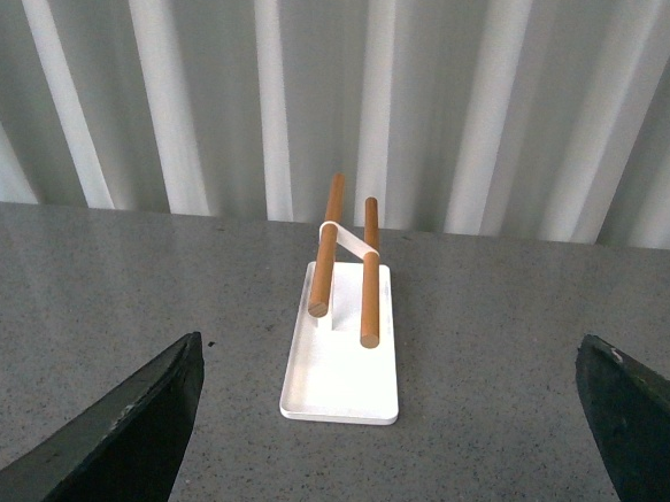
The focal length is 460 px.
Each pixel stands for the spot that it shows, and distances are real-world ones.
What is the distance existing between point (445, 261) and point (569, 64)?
306 mm

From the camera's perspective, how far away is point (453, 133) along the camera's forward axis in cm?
65.2

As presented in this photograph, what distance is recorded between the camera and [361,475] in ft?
1.206

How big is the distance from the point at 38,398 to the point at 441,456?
369 mm

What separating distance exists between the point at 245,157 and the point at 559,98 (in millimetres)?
460

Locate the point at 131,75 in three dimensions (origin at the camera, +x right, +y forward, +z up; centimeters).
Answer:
(-28.9, 65.7, 25.0)

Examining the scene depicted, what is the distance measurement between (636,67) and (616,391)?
62.3 cm

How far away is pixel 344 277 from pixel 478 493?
1.013ft

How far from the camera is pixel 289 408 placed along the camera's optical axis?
0.417m

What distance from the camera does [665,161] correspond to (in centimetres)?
64.8

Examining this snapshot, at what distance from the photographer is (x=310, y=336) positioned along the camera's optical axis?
50.0 cm

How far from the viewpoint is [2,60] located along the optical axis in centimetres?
65.7

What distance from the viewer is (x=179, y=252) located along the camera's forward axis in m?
0.651

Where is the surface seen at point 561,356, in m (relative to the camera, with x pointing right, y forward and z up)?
(0.246, 0.489, -0.115)

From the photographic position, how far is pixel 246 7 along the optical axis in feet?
1.921

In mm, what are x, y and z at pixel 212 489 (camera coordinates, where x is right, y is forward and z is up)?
(-95, 354, -186)

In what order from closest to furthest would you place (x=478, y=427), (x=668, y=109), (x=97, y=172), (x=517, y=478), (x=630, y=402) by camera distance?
(x=630, y=402)
(x=517, y=478)
(x=478, y=427)
(x=668, y=109)
(x=97, y=172)

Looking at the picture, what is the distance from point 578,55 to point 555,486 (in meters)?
0.517

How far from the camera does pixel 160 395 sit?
79 mm

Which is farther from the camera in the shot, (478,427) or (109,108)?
(109,108)

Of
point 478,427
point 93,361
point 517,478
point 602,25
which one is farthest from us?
point 602,25

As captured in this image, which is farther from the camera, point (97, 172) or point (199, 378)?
point (97, 172)

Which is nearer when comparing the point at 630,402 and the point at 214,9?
the point at 630,402
